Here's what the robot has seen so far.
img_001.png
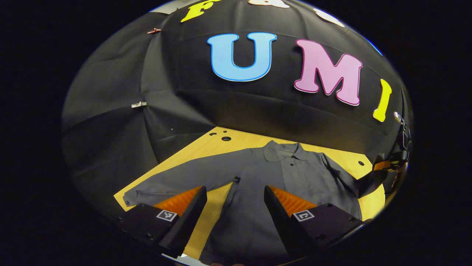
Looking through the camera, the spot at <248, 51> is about 40 cm away.
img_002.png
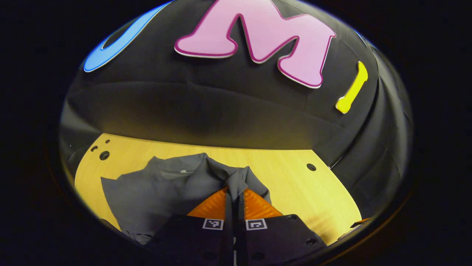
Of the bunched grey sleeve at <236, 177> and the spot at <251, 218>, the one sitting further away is the bunched grey sleeve at <236, 177>.
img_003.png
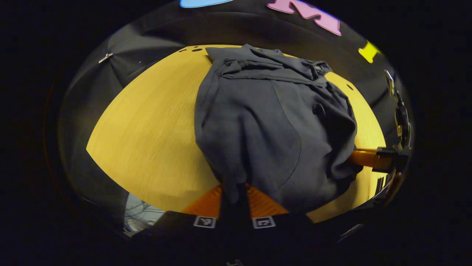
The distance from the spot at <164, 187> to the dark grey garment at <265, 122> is 20 cm.
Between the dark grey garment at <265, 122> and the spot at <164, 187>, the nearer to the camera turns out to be the spot at <164, 187>.
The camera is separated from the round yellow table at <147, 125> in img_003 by 18 cm.
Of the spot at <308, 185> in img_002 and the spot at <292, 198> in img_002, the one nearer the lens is the spot at <292, 198> in img_002.
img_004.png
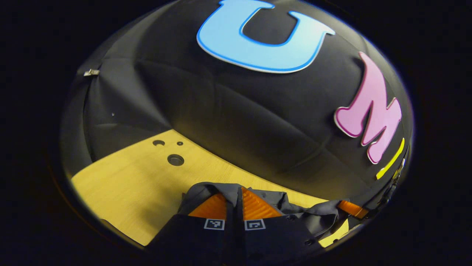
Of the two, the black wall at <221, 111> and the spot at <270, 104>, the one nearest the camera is the spot at <270, 104>.
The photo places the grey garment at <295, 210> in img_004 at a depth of 29 cm.
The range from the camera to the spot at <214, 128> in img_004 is 34 cm.
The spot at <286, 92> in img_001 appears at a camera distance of 46 cm.
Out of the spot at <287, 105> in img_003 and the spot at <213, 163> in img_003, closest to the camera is the spot at <213, 163> in img_003.
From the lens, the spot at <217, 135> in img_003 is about 18 cm away.
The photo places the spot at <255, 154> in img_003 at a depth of 16 cm.
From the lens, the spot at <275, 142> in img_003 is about 17 cm away.
